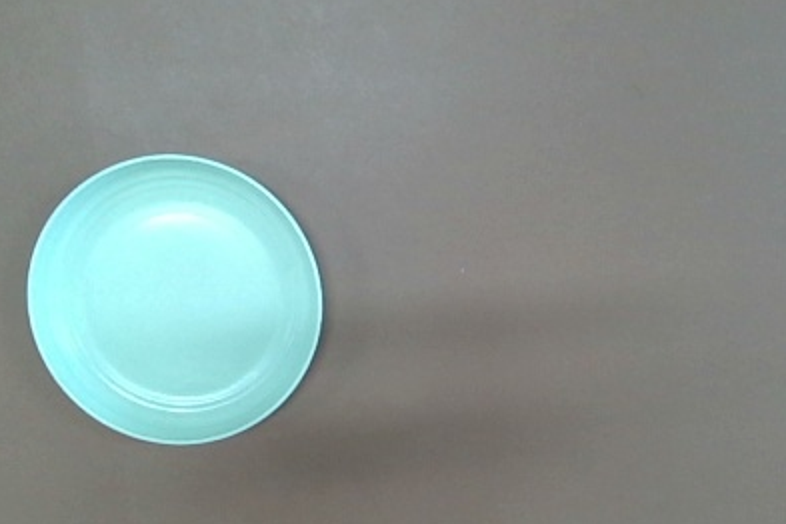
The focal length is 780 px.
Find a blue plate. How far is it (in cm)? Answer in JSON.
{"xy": [175, 299], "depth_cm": 54.5}
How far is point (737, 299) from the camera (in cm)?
55.3
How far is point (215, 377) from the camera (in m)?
0.555
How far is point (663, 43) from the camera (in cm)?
51.7
